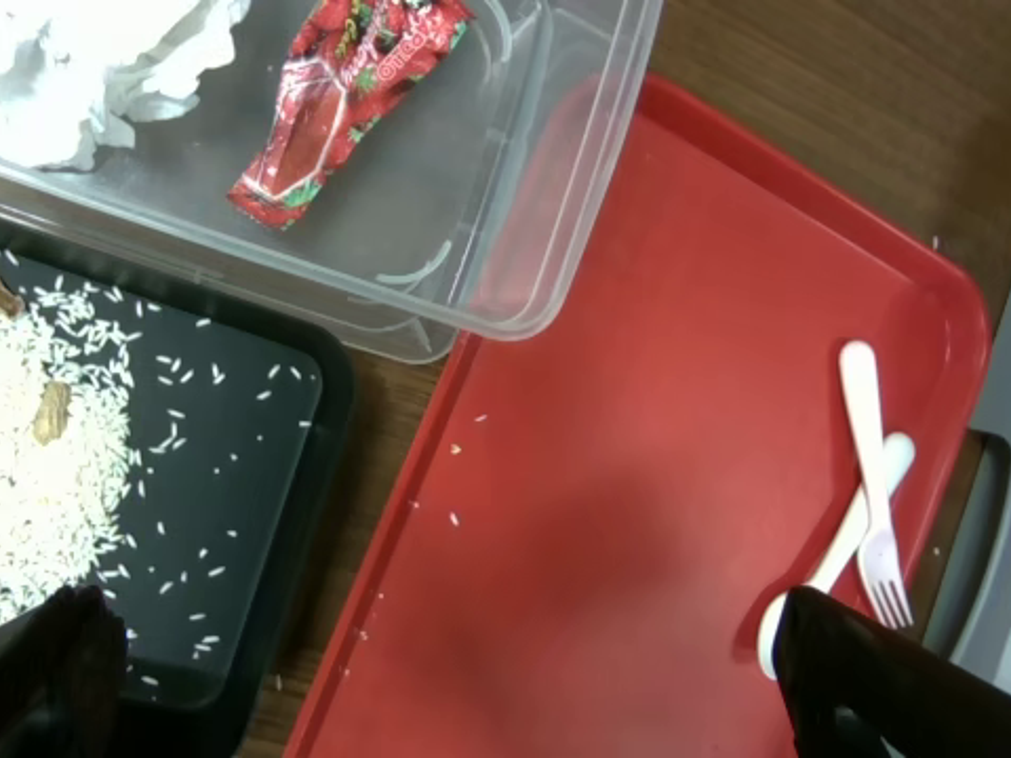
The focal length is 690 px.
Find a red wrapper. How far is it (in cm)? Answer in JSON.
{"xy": [371, 43], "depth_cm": 29.0}
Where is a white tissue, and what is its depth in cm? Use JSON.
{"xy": [15, 76], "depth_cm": 25.1}
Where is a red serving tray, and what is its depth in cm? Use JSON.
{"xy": [628, 481], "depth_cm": 34.7}
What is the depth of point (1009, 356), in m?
0.41
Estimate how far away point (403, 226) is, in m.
0.31
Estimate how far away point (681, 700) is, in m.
0.36
